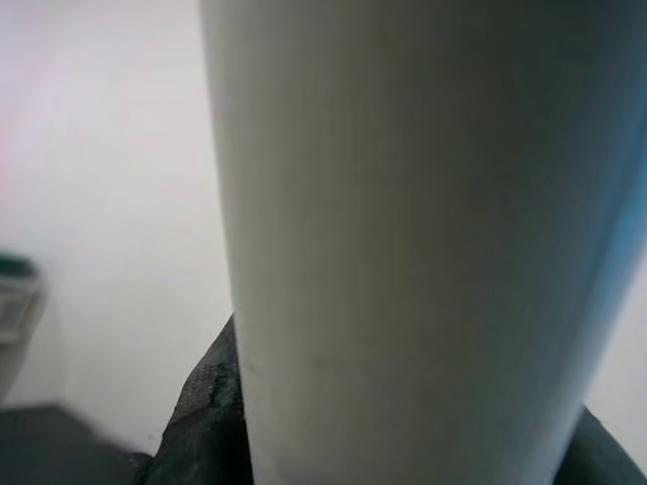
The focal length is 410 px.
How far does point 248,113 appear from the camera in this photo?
0.090 meters

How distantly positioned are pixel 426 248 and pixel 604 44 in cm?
4.7

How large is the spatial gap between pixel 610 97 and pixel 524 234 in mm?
29

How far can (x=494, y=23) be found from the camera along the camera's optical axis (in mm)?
70

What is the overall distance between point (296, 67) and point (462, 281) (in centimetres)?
5.2

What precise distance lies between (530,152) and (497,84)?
14mm

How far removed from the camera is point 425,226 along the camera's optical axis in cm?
7.9

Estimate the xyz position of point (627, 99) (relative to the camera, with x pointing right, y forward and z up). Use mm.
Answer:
(56, 79, 28)

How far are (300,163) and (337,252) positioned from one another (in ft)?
0.063

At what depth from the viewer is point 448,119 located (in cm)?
7.4

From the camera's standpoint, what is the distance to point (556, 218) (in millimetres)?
82

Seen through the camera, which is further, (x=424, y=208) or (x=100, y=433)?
(x=100, y=433)

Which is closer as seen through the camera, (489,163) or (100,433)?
(489,163)

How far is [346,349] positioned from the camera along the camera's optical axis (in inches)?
3.43

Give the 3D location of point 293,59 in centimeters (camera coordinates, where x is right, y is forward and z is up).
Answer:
(-0.7, 7.9, 3.6)

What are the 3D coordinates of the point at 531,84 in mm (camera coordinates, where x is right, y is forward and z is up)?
(35, 72, 28)

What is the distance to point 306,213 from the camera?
0.084m

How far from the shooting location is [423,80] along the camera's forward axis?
73mm

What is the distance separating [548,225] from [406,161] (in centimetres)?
3.1

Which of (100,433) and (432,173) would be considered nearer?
(432,173)

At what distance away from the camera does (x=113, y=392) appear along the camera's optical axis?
0.899m
